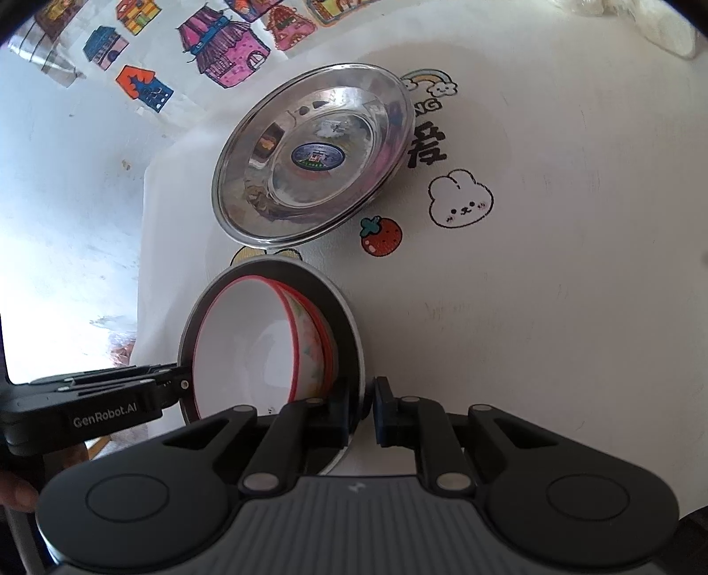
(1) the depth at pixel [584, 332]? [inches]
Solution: 5.7 in
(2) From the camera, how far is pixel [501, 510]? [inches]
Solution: 1.8 in
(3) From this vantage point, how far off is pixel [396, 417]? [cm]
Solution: 9.6 cm
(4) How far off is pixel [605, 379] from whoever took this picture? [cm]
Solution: 13.5 cm
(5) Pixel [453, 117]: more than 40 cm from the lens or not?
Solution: no
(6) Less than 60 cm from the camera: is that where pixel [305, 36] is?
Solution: yes
